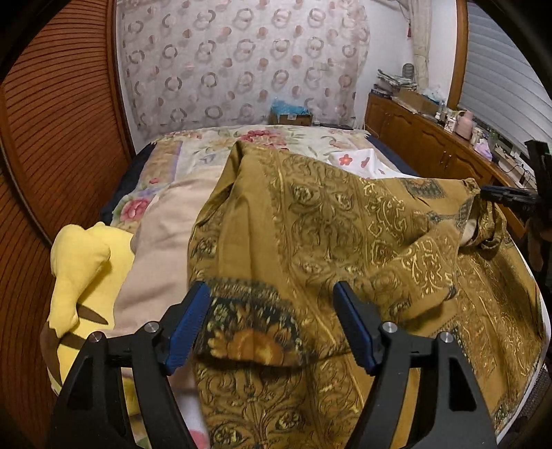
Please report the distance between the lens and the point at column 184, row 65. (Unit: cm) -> 123.3 cm
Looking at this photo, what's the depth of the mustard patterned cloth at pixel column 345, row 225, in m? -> 0.181 m
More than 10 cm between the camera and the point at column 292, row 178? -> yes
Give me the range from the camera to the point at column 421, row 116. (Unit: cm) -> 116.2 cm
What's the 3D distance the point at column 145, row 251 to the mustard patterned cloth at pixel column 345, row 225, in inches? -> 7.2 in
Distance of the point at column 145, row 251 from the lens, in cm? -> 17.4 cm
